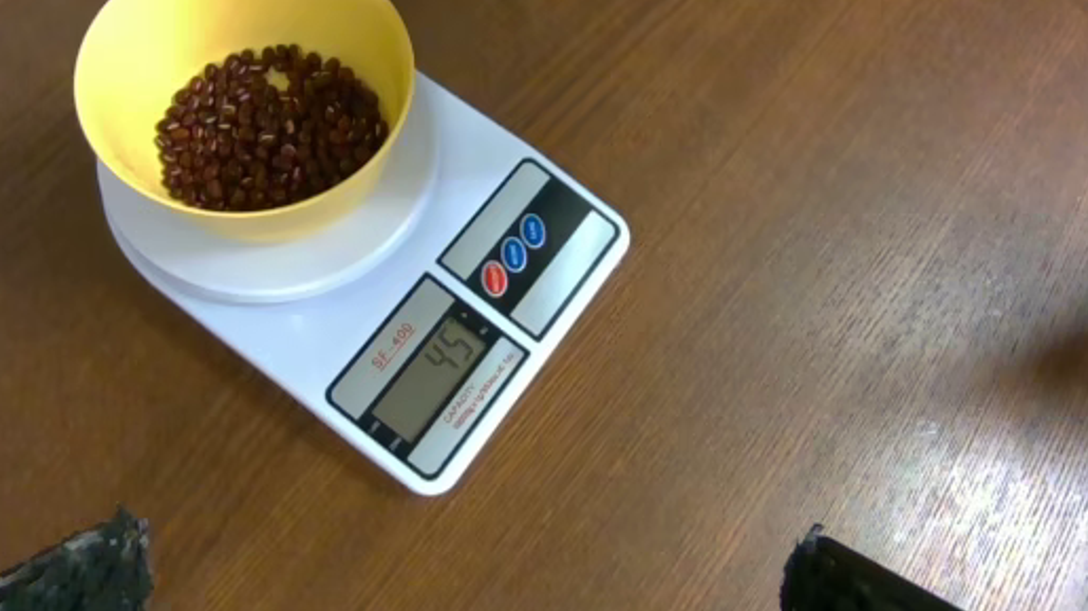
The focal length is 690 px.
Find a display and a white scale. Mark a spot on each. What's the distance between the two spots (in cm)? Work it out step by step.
Display: pixel (444, 362), depth ≈ 28.4 cm
White scale: pixel (402, 316), depth ≈ 28.5 cm
Offset across the image ≈ 2.6 cm
Depth offset = 28.5 - 28.4 = 0.1 cm
Distance = √(offset across the image² + depth offset²) = √(2.6² + 0.1²) = 2.6 cm
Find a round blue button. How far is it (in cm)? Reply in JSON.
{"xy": [533, 229], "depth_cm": 30.5}
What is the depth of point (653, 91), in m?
0.36
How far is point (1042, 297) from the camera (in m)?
0.33
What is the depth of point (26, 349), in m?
0.29
